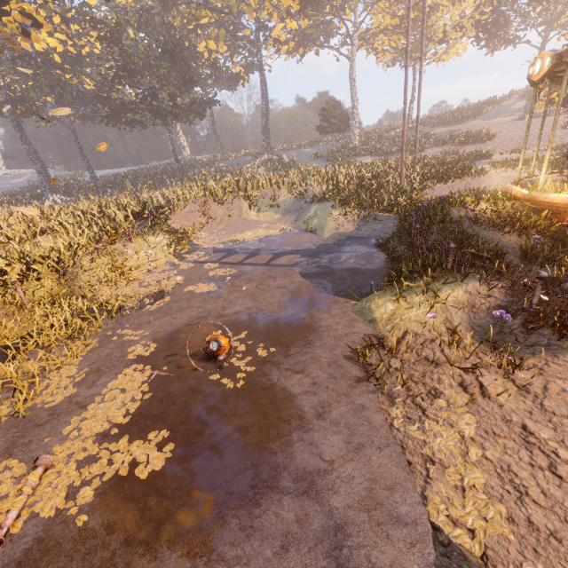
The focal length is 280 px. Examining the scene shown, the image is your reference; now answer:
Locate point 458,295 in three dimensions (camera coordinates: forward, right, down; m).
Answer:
(6.27, 3.85, 0.26)

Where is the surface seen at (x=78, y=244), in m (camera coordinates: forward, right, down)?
(11.09, -8.03, -1.54)

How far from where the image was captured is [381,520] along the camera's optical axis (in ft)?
10.2

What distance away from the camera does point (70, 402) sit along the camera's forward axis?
5379 mm

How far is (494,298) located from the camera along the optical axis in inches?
233

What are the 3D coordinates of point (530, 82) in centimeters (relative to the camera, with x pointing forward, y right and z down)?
(966, 837, -683)

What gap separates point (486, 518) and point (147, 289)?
33.9 ft

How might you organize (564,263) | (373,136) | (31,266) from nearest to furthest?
(564,263)
(31,266)
(373,136)

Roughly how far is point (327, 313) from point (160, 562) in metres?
5.34

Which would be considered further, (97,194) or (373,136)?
(373,136)

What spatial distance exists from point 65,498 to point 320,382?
3926 mm

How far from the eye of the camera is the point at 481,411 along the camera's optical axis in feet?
13.0

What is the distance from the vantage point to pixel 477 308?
6004 mm

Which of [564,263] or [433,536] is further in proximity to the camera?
[564,263]

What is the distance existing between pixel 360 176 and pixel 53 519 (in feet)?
59.6

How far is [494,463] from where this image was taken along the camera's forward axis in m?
3.38

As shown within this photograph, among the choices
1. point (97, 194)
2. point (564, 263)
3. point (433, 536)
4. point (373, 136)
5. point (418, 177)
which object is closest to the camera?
point (433, 536)

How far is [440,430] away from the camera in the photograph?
3.81 m

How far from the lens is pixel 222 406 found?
4.84 m

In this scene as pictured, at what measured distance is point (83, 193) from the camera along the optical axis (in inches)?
1516

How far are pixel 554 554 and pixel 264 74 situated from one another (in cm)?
4991

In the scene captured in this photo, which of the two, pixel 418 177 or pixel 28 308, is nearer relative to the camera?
pixel 28 308

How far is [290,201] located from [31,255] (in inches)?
522
